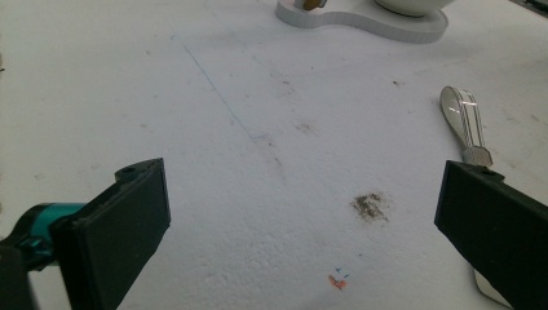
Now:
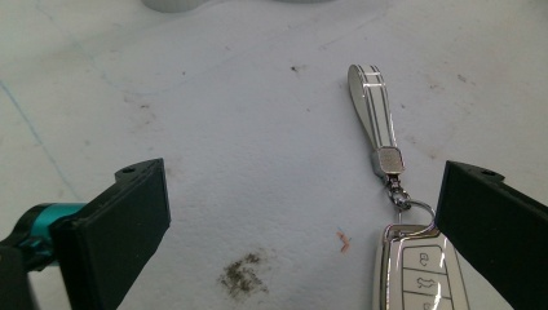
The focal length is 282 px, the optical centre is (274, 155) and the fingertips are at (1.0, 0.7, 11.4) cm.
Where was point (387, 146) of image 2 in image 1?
[478, 146]
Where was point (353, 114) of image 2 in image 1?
[444, 123]
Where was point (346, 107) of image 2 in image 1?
[438, 116]
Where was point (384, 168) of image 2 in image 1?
[476, 161]
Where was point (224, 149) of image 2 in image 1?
[347, 122]
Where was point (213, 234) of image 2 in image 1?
[344, 174]
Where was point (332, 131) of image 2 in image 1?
[429, 130]
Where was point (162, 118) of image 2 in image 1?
[299, 92]
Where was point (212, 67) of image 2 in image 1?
[333, 69]
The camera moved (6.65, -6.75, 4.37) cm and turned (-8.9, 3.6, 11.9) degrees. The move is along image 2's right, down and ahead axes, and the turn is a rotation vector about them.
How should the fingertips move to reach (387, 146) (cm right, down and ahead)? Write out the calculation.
Same point in image 1: (478, 146)
Lens distortion: small
Corrected for the turn = (478, 146) rotated by (8.9, -3.6, -11.9) degrees = (447, 63)
Parallax in y = 63 - 146 = -83 px
Pixels from centre = 63 - 155 = -92 px
Depth = (focal length * move down - pixels from centre * move ahead) / parallax = (282 * (-6.75) - (-92) * 4.37) / (-83) = (-1903.5 - (-402.04)) / (-83) = -1501.46 / (-83) = 18.1 cm
Right of the camera = (x - centre x) * depth / focal length = (387 - 274) * 18.1 / 282 = 7.3 cm
Down from the camera = (y - centre y) * depth / focal length = (146 - 155) * 18.1 / 282 = -0.6 cm
From the fingertips = (right, down, depth) - fingertips = (7.3, -0.6, 18.1) - (1.0, 0.7, 11.4) = (6.3, -1.3, 6.7) cm
Between the fingers? no
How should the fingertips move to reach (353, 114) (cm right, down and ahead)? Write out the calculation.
Same point in image 1: (444, 123)
Lens distortion: small
Corrected for the turn = (444, 123) rotated by (8.9, -3.6, -11.9) degrees = (412, 46)
Parallax in y = 46 - 114 = -68 px
Pixels from centre = 46 - 155 = -109 px
Depth = (focal length * move down - pixels from centre * move ahead) / parallax = (282 * (-6.75) - (-109) * 4.37) / (-68) = (-1903.5 - (-476.33)) / (-68) = -1427.17 / (-68) = 21.0 cm
Right of the camera = (x - centre x) * depth / focal length = (353 - 274) * 21.0 / 282 = 5.9 cm
Down from the camera = (y - centre y) * depth / focal length = (114 - 155) * 21.0 / 282 = -3.1 cm
From the fingertips = (right, down, depth) - fingertips = (5.9, -3.1, 21.0) - (1.0, 0.7, 11.4) = (4.9, -3.8, 9.6) cm
Between the fingers? no
